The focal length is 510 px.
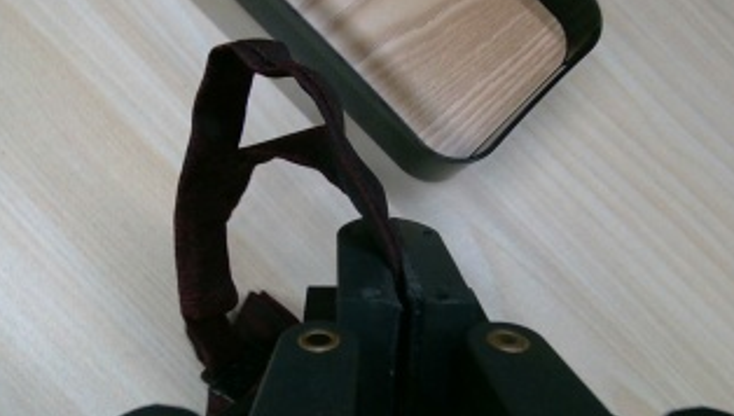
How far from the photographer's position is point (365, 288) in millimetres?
82

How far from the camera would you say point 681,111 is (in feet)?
0.787

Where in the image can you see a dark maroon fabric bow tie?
(216,199)

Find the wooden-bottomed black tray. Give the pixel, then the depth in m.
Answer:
(557, 3), 0.218 m

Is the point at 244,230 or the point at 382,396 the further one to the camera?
the point at 244,230

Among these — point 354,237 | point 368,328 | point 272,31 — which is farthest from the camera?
point 272,31

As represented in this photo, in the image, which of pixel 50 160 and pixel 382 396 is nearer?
pixel 382 396

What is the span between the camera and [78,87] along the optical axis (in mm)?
189

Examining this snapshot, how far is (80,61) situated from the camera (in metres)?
0.191

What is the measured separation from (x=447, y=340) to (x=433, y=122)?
0.456 feet

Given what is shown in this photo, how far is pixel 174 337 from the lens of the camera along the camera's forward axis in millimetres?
177

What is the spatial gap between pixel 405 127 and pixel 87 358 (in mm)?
137

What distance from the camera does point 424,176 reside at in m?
0.201

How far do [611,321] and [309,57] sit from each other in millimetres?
160

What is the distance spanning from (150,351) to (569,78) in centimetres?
20.6

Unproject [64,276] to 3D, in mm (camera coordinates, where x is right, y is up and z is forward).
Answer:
(-108, -25, 174)

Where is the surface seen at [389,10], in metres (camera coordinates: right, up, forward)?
(0.009, 0.081, 0.213)

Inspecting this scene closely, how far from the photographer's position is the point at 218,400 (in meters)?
0.173

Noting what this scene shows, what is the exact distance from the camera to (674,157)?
234 millimetres
